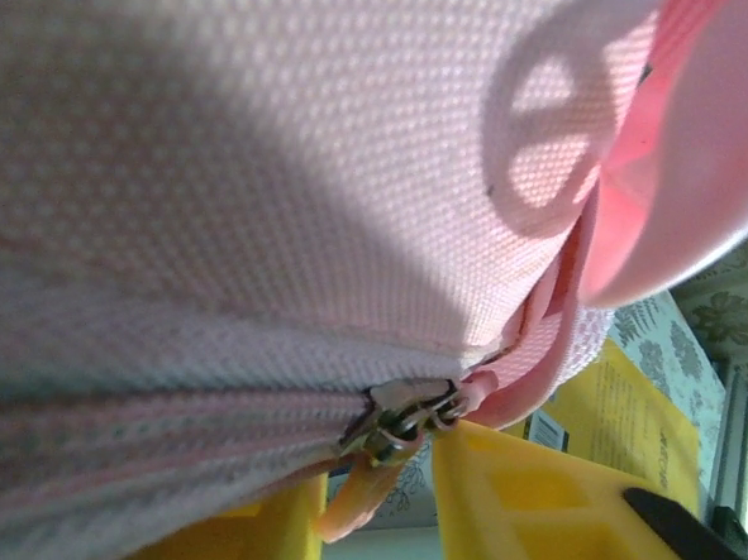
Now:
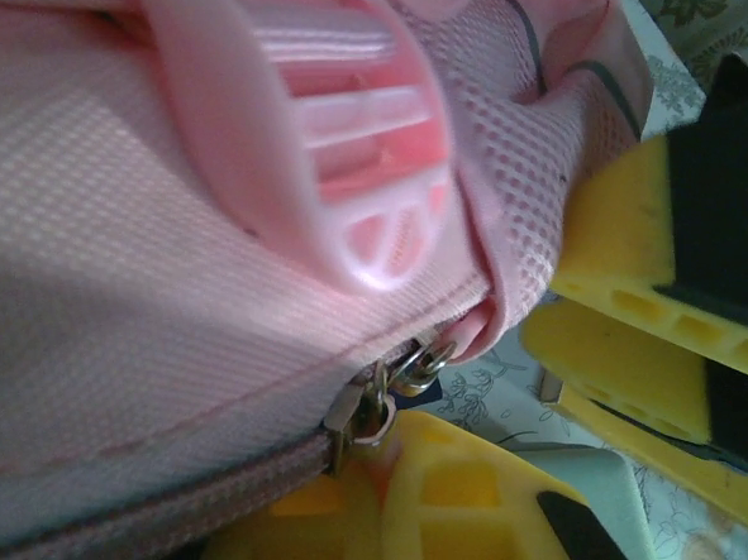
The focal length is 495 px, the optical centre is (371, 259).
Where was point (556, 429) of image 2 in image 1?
hidden
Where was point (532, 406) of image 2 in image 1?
hidden
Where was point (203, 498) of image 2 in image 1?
on the gripper
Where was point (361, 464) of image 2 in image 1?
on the gripper
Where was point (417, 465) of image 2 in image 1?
on the gripper
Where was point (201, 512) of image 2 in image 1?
on the gripper
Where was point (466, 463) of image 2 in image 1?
on the gripper
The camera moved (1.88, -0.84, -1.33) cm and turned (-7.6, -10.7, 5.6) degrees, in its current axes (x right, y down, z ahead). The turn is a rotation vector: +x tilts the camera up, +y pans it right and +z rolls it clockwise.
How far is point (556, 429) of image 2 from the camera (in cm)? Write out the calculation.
Match in image 1: hidden, so can't triangulate
Estimated depth ≈ 26.3 cm
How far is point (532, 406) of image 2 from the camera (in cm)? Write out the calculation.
Match in image 1: hidden, so can't triangulate
Estimated depth ≈ 26.1 cm
